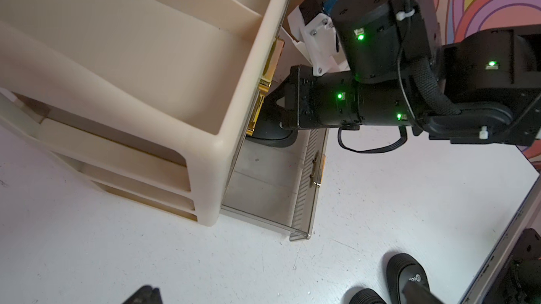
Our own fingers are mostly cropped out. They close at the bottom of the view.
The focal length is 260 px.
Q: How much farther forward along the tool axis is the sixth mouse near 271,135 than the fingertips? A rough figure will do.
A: 28 cm
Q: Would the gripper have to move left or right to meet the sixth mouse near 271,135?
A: Left
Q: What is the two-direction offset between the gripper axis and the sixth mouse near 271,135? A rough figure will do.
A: Left: 1 cm, then down: 5 cm
